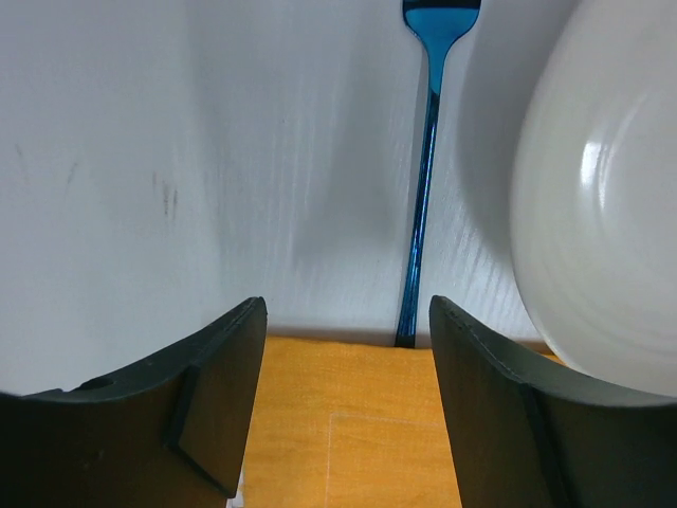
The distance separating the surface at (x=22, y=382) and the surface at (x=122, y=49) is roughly 175 mm.
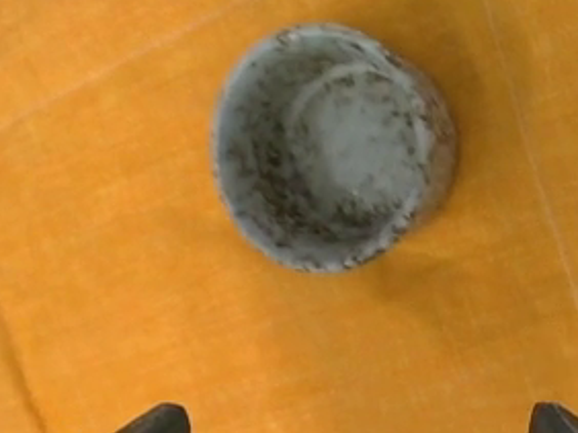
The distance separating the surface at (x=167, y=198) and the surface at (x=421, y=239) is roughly 102 mm.
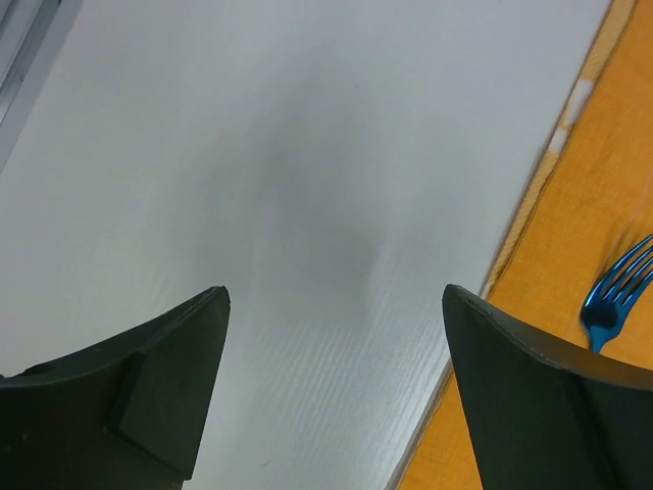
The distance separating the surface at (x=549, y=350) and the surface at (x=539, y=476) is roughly 25 mm.
